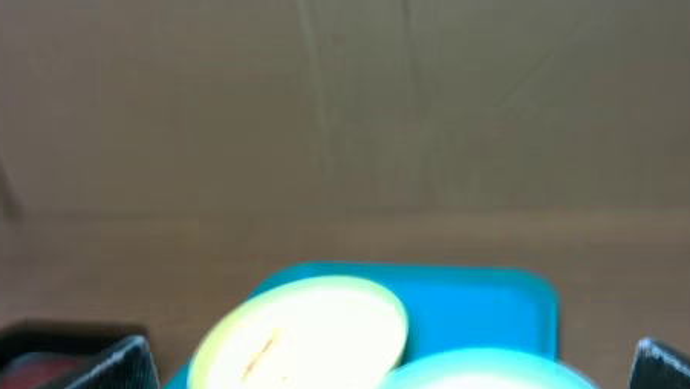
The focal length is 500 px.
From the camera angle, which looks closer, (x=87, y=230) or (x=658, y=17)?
(x=658, y=17)

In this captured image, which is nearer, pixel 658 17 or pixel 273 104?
pixel 658 17

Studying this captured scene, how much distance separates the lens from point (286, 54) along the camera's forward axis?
2.163 ft

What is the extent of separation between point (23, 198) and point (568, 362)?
994 mm

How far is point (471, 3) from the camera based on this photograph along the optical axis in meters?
0.545

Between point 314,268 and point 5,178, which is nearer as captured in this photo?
point 314,268

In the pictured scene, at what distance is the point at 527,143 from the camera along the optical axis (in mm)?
579

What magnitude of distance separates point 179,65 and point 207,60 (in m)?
0.049

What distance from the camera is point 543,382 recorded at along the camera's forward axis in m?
0.334

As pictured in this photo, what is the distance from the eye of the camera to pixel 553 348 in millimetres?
374

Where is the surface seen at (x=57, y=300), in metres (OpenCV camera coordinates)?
(-0.357, 0.133, 0.655)

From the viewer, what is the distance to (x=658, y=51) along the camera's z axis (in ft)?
1.601

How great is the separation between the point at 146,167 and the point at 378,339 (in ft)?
1.816

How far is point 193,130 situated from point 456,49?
41.4 cm

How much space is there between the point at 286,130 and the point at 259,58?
0.338 feet

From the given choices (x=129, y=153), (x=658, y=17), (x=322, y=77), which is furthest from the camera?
(x=129, y=153)

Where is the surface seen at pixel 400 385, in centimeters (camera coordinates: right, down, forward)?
(4.1, 13.8, 35.9)

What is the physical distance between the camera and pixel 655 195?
1.772 feet

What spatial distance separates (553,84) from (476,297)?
261 millimetres

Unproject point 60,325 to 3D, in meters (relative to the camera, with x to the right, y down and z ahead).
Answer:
(-0.292, 0.135, 0.541)

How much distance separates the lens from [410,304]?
1.593ft

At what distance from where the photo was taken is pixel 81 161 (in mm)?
883

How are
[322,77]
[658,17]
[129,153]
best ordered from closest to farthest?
[658,17] < [322,77] < [129,153]
